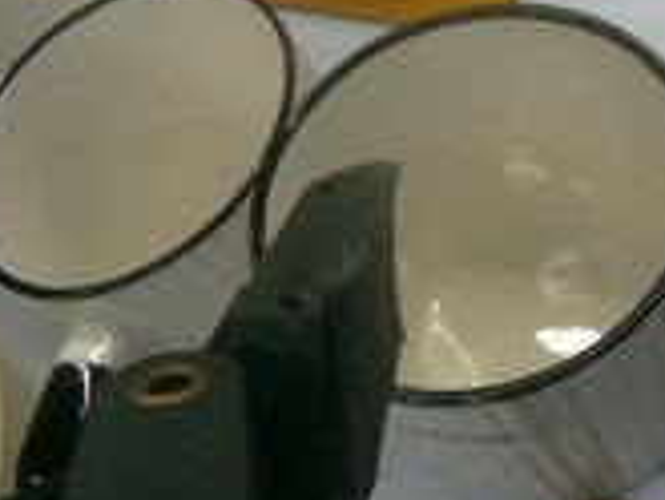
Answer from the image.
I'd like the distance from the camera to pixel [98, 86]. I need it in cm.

24.8 centimeters.

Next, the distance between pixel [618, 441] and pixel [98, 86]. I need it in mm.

164 millimeters.

